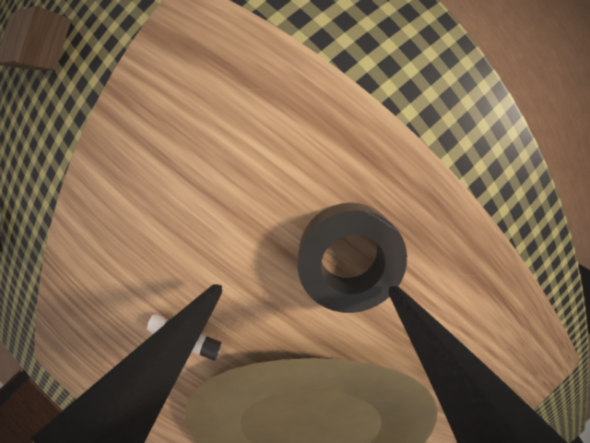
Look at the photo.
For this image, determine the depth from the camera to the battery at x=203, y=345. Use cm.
16.1 centimetres
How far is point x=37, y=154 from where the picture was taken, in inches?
5.8 inches
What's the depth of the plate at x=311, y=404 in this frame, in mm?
181 millimetres
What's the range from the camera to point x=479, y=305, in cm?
15.8 centimetres
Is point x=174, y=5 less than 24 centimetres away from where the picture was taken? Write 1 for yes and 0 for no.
1
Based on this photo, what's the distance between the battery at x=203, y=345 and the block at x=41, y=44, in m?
0.235 metres
